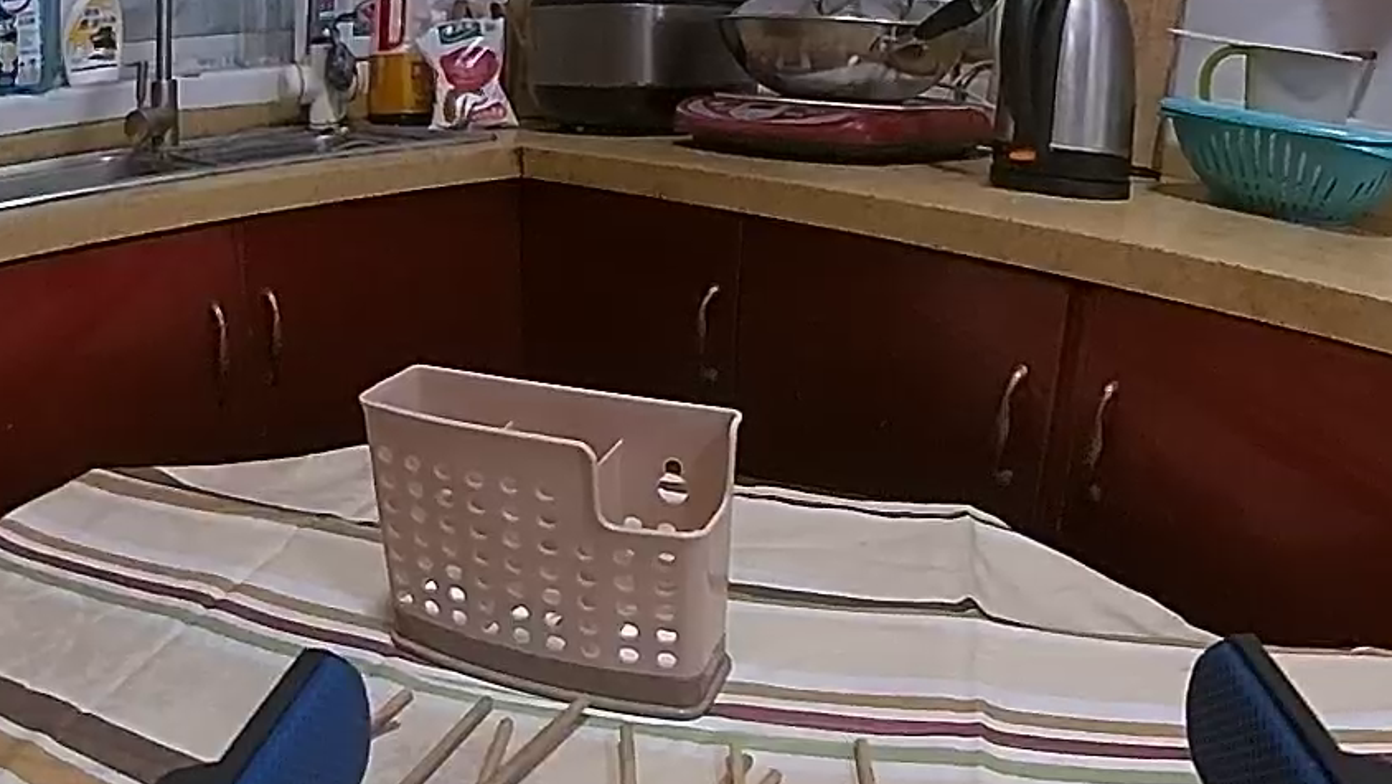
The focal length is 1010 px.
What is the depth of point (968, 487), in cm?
90.2
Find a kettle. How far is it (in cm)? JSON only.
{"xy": [1066, 35], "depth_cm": 90.7}
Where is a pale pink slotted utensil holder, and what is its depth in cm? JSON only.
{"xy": [553, 527], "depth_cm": 46.2}
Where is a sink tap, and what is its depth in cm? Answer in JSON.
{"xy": [159, 109], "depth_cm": 119.3}
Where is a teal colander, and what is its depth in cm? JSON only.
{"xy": [1259, 160], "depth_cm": 93.9}
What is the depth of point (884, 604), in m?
0.60
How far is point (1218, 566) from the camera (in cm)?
76.9
